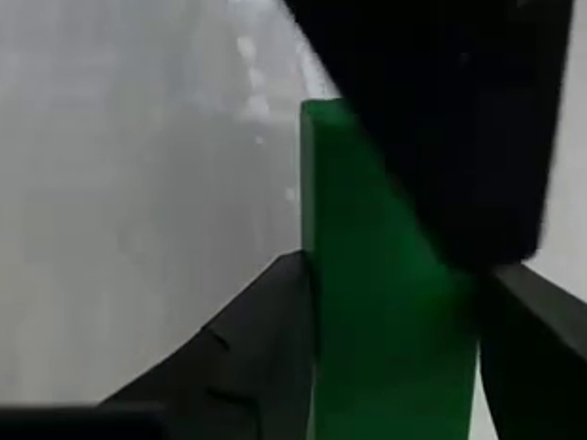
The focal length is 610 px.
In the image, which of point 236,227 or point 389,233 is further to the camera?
point 236,227

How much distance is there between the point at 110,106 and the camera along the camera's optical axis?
20.2 centimetres

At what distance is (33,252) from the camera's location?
178 millimetres

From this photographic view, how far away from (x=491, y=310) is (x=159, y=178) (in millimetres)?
128

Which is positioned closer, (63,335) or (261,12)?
(63,335)

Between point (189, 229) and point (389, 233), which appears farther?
point (189, 229)

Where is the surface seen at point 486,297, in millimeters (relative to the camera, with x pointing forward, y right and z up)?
(93, 29, -12)

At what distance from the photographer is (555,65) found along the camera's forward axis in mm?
59

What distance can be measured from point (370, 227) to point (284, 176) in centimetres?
10.8

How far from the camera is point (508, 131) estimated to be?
0.063 m

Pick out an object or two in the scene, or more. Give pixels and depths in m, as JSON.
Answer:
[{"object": "long green block", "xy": [382, 352], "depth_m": 0.101}]

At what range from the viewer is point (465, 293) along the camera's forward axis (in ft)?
0.323

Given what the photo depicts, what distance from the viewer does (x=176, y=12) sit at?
0.735 ft

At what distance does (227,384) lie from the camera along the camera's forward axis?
0.063 metres

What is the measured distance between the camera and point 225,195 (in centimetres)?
19.4

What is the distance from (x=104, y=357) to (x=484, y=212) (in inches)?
5.07

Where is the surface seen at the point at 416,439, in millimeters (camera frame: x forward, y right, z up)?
(106, 21, -38)
